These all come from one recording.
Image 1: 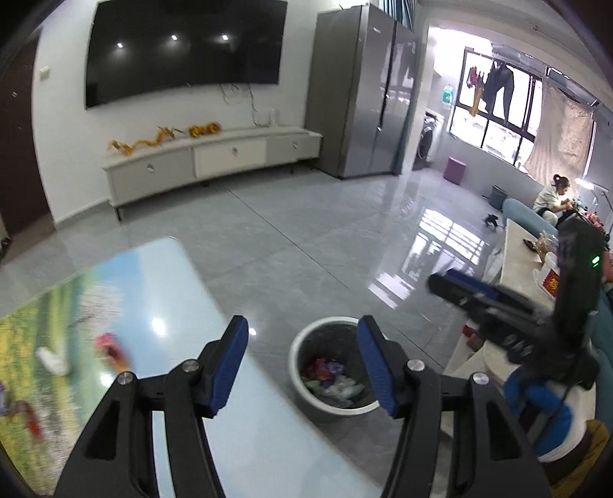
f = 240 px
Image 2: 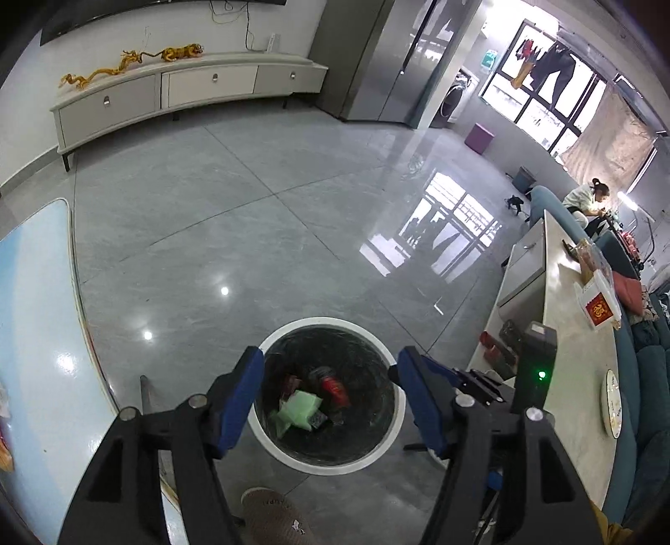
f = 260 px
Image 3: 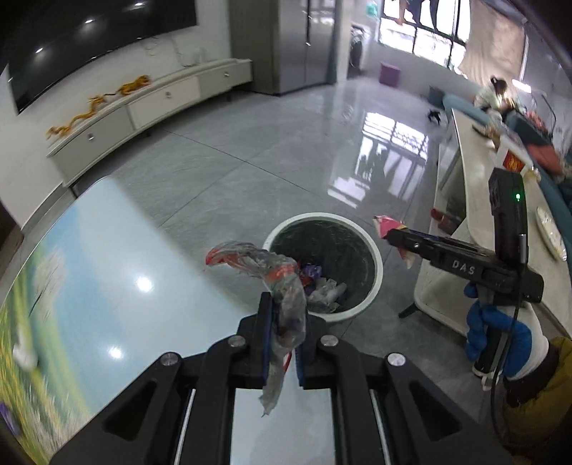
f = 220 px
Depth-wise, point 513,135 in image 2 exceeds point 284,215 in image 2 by 1.43 m.
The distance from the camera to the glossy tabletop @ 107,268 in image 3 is 0.19 m.
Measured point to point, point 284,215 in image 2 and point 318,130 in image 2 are 0.91 m apart.
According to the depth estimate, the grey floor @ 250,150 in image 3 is 1.12 m from the camera.
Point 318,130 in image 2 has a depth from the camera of 1.43 m.
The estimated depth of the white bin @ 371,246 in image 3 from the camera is 0.44 m.
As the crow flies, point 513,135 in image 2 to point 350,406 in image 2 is 3.71 m.
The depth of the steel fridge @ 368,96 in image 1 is 1.61 m.
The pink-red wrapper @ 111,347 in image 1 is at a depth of 0.20 m.
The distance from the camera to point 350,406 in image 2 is 0.48 m.
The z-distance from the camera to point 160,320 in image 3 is 0.16 m.
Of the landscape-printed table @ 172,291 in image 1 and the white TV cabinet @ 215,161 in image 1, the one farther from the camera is the white TV cabinet.
